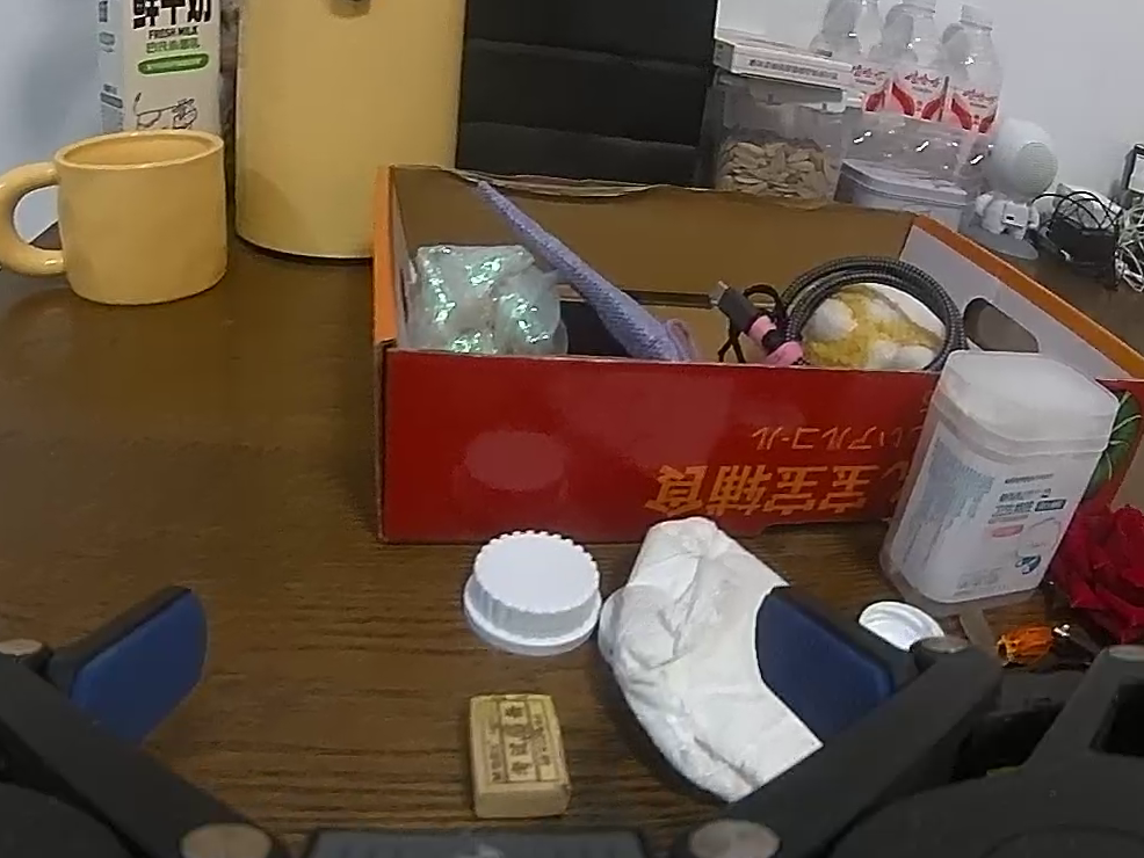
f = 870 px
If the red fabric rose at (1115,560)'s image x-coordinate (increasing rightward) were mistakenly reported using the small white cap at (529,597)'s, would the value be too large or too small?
too small
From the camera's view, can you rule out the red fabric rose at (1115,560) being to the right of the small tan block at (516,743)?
no
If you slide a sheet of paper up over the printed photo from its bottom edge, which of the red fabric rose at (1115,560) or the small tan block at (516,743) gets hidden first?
the small tan block
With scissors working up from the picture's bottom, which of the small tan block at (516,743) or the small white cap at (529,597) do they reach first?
the small tan block
